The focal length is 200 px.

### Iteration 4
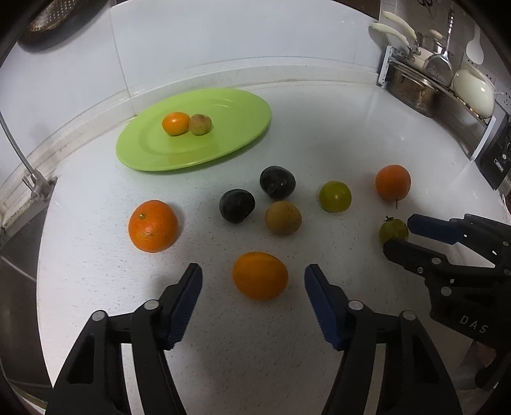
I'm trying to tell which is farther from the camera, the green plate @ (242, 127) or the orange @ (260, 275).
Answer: green plate

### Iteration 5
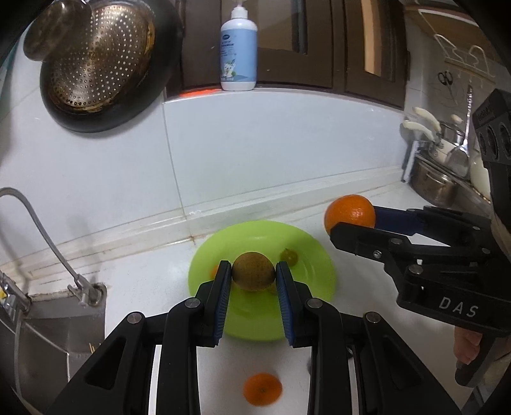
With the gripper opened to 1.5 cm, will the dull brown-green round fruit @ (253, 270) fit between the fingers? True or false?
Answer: False
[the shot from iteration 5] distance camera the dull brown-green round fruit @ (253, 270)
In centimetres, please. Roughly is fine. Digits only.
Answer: 11
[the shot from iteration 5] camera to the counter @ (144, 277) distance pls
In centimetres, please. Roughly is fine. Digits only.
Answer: 28
